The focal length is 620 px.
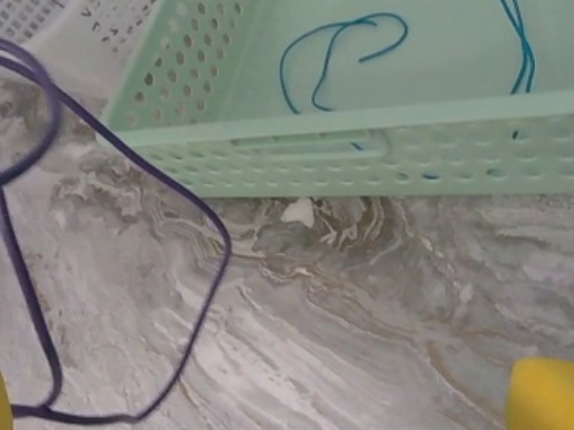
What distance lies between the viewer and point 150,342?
35.1 cm

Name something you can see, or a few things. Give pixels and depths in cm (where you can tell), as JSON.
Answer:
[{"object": "green basket", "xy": [375, 159], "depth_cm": 28.6}, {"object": "blue cable", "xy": [331, 49]}]

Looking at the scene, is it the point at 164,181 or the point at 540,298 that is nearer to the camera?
the point at 540,298

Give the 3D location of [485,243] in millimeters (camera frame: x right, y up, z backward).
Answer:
(91, -12, -290)

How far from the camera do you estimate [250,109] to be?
1.331 feet

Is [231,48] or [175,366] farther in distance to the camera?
[231,48]

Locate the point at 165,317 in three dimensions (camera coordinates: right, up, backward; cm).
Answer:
(-7.0, -5.8, -35.5)

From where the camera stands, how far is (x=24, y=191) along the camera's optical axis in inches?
19.19

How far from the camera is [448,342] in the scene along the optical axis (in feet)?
0.91

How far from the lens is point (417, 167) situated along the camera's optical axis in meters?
0.28

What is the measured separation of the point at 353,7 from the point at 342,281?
19.9 cm

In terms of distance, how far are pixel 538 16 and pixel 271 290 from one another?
0.684 feet

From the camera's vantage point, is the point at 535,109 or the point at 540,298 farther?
the point at 540,298

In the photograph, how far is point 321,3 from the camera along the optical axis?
1.404 feet

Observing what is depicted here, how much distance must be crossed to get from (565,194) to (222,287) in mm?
181

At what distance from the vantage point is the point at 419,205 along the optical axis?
31.6cm

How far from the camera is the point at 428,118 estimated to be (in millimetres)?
234
